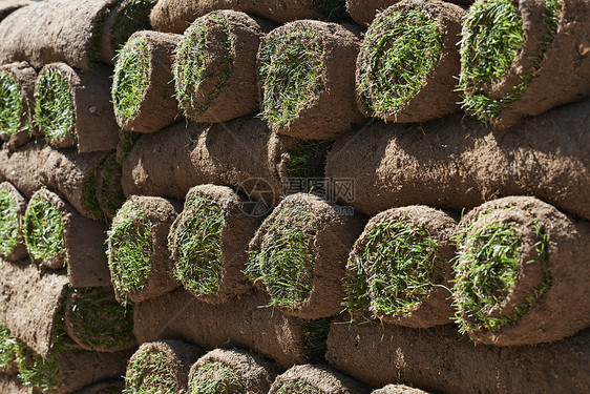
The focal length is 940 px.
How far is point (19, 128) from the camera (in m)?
2.35
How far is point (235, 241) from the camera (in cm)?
179.4
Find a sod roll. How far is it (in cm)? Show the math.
Location: (303, 255)
Edges: (290, 314), (317, 197)
Size in pixels = √((317 − 290)² + (314 − 197)²) = 120 px
Actual size ≈ 21.0 cm
Distance from the camera = focal length × actual size ÷ size in pixels = 940 × 21.0 ÷ 120 = 164.5 cm
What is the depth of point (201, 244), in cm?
183.3
